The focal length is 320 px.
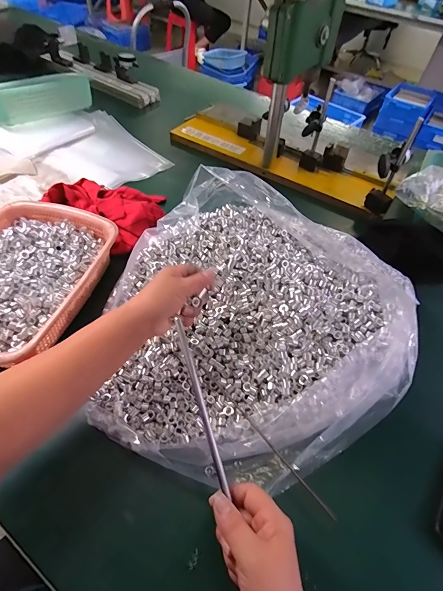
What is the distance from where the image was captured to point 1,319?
465 mm

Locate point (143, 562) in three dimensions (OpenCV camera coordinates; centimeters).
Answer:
(-8.0, 27.4, 33.2)

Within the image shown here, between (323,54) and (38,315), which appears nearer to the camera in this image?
(38,315)

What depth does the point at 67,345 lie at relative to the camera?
34.9cm

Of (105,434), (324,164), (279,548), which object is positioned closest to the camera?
(279,548)

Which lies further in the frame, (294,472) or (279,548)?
(294,472)

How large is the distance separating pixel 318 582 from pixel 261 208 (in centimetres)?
66.7

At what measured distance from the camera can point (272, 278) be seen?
20.12 inches

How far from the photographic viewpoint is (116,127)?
2.887 ft

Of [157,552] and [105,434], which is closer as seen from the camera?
[157,552]

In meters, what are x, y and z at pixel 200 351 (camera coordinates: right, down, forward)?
(-0.031, 0.080, 0.466)

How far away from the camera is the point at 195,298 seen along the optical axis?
0.436m

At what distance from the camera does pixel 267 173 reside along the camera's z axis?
0.781 m

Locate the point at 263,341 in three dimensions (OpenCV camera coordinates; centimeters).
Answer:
(6.1, 6.7, 47.1)

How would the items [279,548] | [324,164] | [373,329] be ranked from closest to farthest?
1. [279,548]
2. [373,329]
3. [324,164]

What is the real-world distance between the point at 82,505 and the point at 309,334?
34.3 centimetres

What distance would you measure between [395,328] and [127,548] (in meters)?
0.421

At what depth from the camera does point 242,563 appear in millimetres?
276

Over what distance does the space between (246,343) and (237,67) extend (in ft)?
8.612

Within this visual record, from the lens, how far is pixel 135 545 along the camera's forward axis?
0.337m

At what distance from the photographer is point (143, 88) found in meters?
1.008

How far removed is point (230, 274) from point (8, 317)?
334 mm

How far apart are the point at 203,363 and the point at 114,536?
212 mm
